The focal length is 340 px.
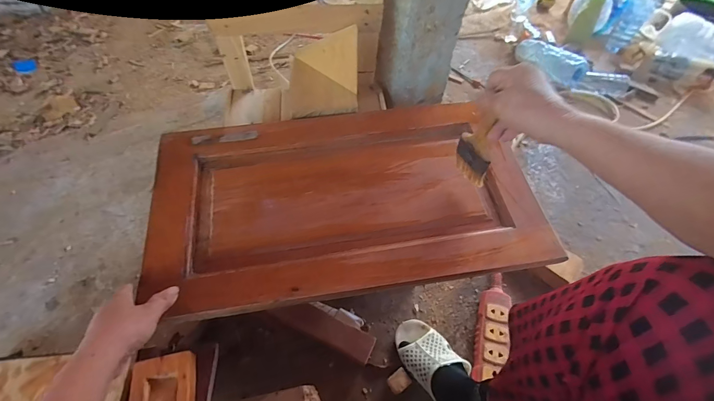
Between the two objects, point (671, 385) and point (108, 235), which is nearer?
point (671, 385)

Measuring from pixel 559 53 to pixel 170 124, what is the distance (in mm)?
1275

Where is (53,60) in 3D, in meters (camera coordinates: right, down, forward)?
(-1.147, -0.530, 1.272)

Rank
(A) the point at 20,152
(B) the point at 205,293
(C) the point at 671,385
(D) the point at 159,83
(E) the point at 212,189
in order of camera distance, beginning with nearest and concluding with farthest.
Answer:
1. (C) the point at 671,385
2. (B) the point at 205,293
3. (E) the point at 212,189
4. (A) the point at 20,152
5. (D) the point at 159,83

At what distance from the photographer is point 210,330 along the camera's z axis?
634 mm

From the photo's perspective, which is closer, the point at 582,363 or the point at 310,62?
the point at 582,363

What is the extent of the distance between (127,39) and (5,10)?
677 mm

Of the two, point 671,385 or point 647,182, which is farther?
point 647,182

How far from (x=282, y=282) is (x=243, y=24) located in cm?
46.2

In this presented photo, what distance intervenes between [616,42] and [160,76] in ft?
5.840

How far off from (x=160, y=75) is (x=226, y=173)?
0.898m

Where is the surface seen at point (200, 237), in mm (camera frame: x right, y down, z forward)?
(-232, 55, 499)

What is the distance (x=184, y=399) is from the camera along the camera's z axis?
1.306ft

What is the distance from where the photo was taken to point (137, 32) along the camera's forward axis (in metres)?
1.424

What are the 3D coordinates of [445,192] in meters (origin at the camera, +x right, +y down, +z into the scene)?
(0.146, -0.013, 0.550)

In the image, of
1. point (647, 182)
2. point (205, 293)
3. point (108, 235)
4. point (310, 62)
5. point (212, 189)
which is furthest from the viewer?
point (108, 235)

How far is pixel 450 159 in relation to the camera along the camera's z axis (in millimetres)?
586

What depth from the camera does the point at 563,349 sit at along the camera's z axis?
0.300 m

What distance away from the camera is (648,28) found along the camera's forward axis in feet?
5.060

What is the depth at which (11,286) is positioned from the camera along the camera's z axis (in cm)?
70.4

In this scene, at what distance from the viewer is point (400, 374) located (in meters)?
0.583

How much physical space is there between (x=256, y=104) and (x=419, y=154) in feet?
1.159

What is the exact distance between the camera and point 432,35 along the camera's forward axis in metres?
0.660
